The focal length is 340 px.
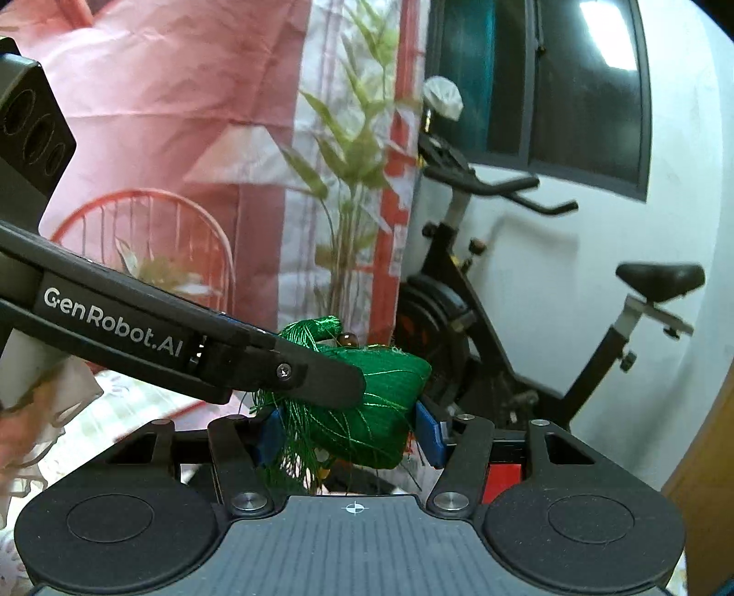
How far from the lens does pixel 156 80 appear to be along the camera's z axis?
16.86 inches

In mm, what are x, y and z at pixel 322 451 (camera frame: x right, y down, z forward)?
(-12, 54, 133)

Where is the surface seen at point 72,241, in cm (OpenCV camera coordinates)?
(-49.6, -14.1, 44.7)

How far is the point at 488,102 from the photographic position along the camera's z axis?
1.23 metres

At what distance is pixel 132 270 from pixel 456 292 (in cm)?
86.9

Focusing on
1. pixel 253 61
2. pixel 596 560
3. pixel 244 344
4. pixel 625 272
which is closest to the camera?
pixel 596 560

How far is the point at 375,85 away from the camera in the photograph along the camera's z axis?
0.72 m

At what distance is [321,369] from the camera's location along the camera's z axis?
0.371 feet

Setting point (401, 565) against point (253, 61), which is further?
point (253, 61)

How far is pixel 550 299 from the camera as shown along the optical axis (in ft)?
3.37

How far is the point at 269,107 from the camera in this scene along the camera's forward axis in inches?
23.36

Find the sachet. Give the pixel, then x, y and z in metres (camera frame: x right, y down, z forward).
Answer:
(386, 404), at (0.014, 0.034, 0.135)

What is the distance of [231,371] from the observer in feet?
0.29

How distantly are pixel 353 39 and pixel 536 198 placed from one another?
0.79 m

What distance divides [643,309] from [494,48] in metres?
1.36

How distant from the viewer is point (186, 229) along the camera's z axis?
0.59 m

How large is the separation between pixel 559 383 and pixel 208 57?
1.36 m
